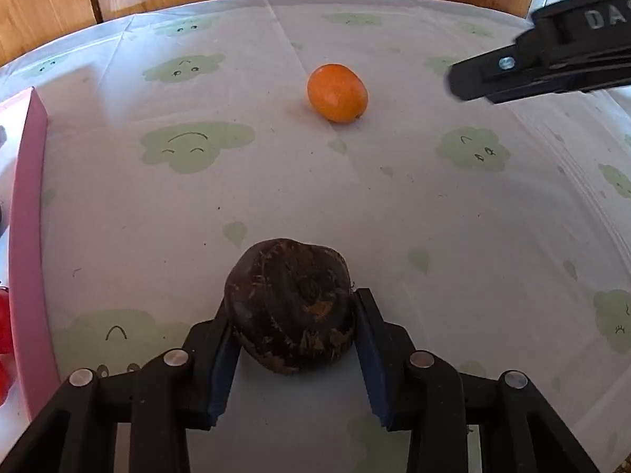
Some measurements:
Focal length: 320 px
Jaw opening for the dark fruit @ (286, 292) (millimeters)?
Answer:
About 40 millimeters
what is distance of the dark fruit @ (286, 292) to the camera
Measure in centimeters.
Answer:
About 9.5 centimeters
